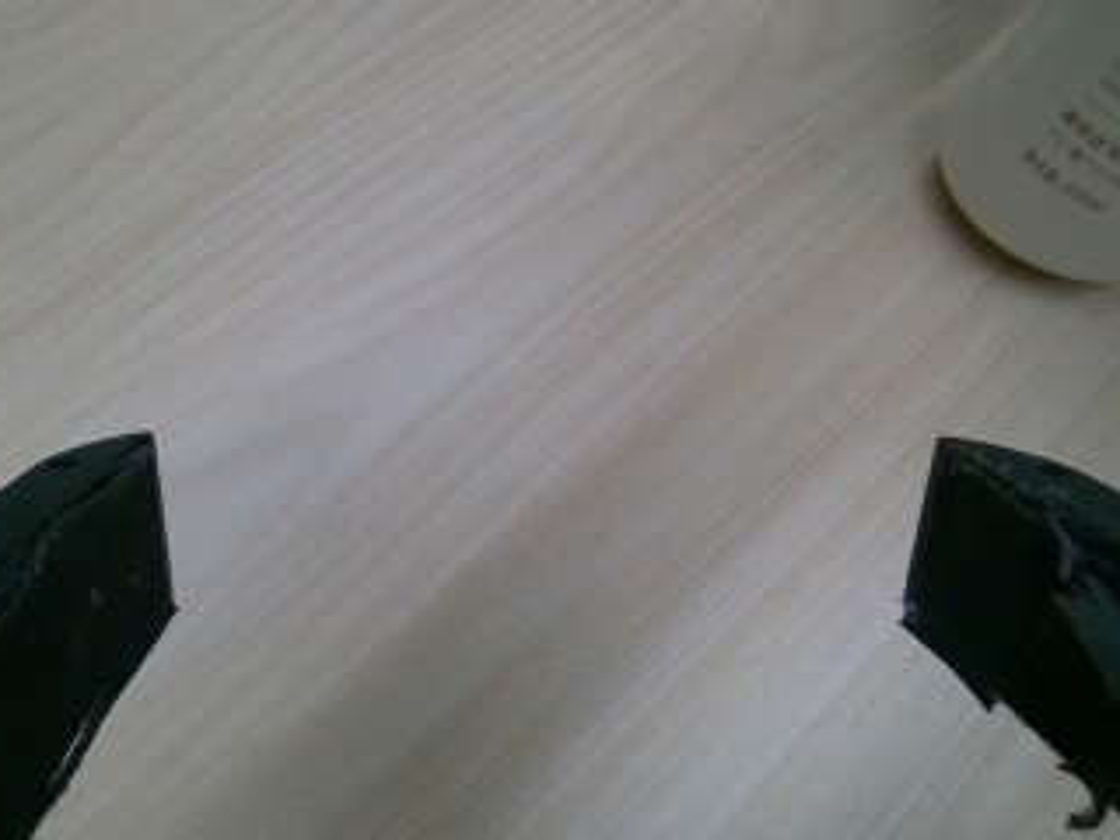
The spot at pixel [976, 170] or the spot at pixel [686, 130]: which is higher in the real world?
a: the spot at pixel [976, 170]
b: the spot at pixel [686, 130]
a
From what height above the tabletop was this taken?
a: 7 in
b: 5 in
a
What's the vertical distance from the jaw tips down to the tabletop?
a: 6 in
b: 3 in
b
